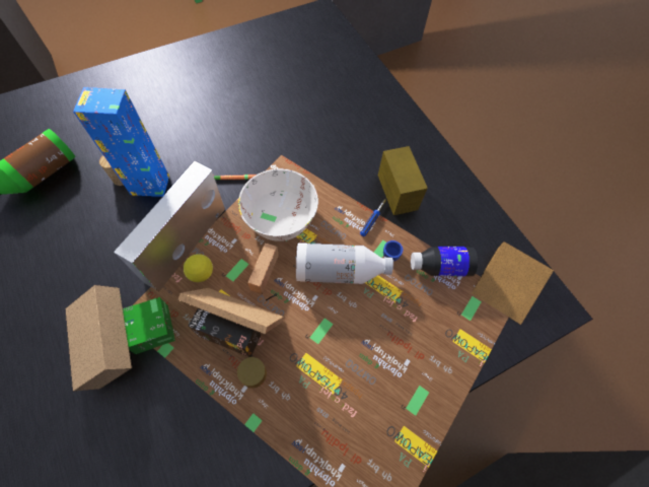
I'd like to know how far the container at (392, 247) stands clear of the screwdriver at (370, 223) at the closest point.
~41 mm
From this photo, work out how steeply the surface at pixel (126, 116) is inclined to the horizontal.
~90°
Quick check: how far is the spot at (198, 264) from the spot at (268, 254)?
~118 mm
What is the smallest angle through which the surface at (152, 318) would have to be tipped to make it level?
~0°
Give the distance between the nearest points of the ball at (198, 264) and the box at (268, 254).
~71 mm
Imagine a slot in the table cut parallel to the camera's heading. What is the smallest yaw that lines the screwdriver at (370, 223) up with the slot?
~29°
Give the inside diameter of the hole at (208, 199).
~37 mm
